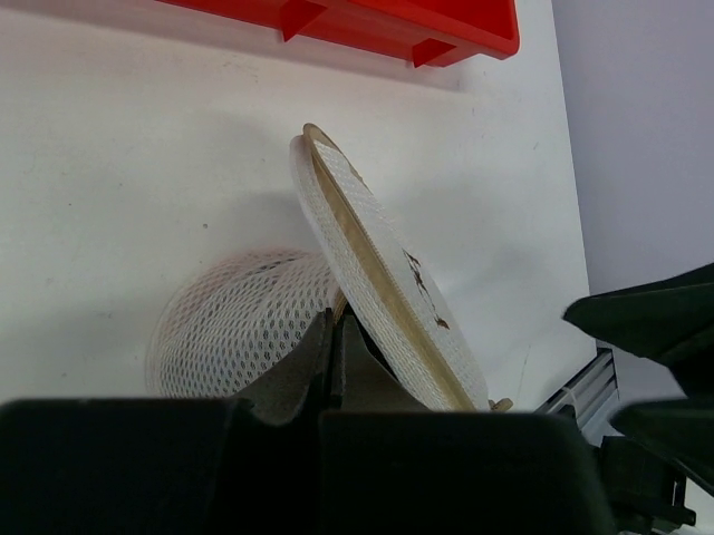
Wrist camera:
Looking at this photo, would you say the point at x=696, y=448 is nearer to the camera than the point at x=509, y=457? No
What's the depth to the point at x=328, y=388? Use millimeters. 86
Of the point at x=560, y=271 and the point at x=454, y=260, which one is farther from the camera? point at x=560, y=271
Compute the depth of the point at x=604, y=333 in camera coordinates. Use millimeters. 205
